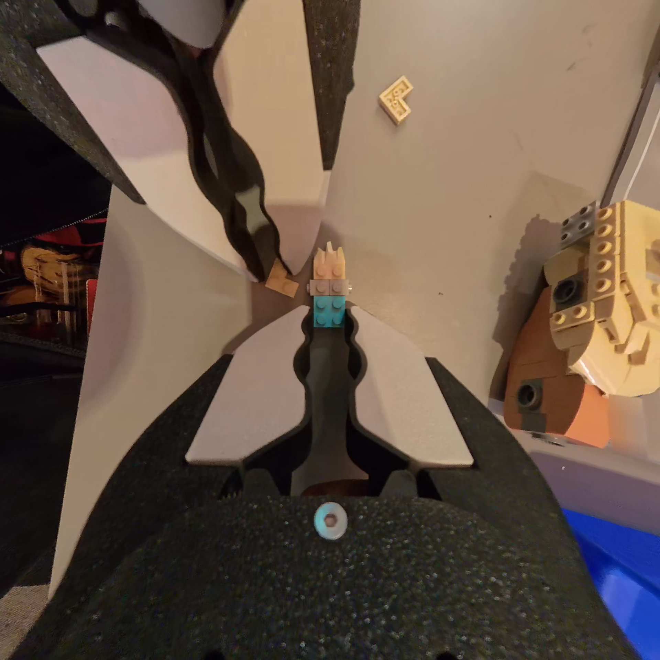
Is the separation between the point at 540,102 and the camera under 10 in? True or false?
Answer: true
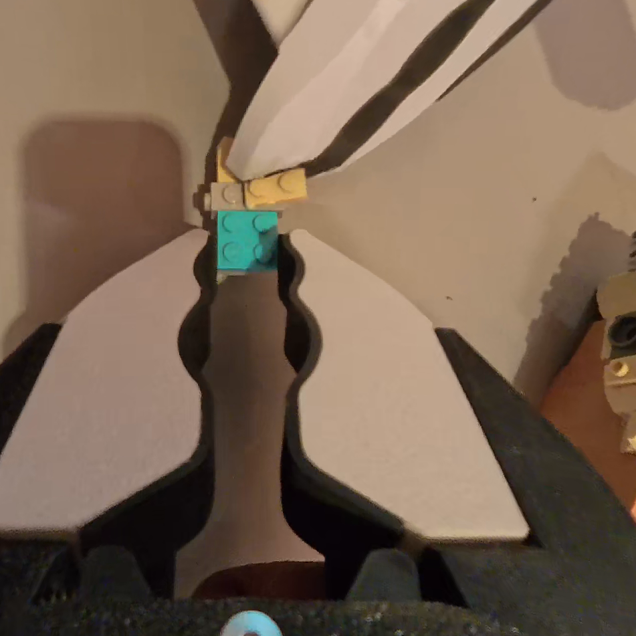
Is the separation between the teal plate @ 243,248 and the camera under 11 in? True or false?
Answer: true
